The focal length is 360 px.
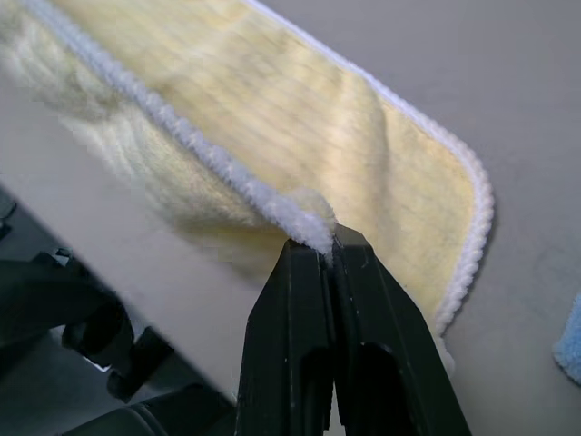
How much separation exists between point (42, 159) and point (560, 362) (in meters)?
0.281

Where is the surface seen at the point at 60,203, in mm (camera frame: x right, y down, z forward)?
(-123, -7, 193)

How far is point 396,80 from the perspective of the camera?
23.8 cm

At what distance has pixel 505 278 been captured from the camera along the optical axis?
17.7 centimetres

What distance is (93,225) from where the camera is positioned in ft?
0.612

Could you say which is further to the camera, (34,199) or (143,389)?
(143,389)

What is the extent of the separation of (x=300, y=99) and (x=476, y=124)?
110mm

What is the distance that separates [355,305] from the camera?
6.4 cm

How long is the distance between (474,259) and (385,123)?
0.300 feet

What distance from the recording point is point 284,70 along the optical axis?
22.4cm

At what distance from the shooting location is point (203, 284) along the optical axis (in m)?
0.171

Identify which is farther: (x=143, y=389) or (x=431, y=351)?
(x=143, y=389)

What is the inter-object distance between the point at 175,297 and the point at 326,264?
0.113m

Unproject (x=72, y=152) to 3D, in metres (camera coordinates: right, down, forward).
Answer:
(-0.122, -0.036, 0.203)

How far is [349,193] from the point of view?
18.5 cm

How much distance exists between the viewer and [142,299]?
0.169m

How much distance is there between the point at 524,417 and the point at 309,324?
14.4cm

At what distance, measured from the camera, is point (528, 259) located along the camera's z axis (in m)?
0.182

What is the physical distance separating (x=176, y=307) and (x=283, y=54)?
0.168m

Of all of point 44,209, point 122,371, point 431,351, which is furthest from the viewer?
point 122,371

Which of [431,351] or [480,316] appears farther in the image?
[480,316]

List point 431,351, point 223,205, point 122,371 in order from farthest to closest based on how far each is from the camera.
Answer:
point 122,371, point 223,205, point 431,351

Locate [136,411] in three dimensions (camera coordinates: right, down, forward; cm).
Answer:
(-14.9, 19.4, 35.0)
